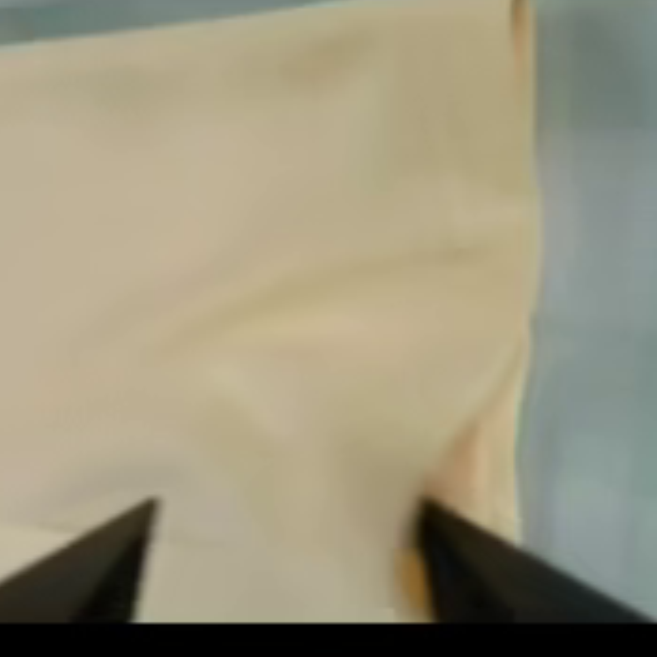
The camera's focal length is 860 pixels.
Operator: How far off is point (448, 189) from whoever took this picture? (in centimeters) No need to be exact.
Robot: 19
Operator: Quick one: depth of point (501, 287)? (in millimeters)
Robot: 200
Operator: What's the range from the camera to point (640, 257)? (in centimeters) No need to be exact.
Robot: 18
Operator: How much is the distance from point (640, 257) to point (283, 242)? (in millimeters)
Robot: 81
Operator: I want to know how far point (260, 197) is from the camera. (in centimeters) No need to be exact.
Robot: 21
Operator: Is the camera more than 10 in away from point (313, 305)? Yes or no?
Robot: No.
